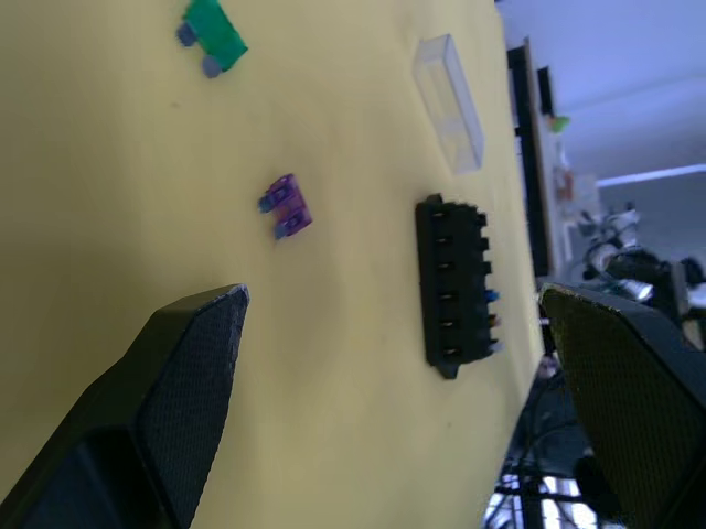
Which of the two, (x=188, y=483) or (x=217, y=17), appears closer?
(x=188, y=483)

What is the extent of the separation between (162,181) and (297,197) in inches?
1.90

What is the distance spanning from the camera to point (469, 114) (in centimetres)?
31.1

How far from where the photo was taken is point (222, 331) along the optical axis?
3.33 inches

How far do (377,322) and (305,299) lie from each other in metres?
0.06

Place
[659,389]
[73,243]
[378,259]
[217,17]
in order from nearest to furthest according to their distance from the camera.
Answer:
[659,389], [73,243], [217,17], [378,259]

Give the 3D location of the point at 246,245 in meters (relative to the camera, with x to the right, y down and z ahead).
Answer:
(-0.030, -0.004, 0.128)

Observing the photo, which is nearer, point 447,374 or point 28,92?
point 28,92

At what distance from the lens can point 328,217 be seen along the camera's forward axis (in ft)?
0.56

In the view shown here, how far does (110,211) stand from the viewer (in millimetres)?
93

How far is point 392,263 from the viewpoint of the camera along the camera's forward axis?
0.717 feet

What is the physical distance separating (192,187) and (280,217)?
1.34 inches

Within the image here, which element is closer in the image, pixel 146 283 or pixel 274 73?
pixel 146 283

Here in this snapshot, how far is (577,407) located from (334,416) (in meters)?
0.09

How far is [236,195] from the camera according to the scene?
0.417ft

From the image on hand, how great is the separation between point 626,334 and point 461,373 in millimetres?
236

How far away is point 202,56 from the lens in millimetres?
121

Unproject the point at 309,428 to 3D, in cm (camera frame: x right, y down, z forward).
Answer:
(-1.3, 5.7, 14.4)

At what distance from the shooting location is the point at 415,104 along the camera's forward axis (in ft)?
0.92

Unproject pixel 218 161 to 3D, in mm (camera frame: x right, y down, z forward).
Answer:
(-37, -27, 123)

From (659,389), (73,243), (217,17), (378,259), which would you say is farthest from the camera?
(378,259)

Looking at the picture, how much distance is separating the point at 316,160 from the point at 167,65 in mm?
67

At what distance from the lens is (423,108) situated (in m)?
0.29
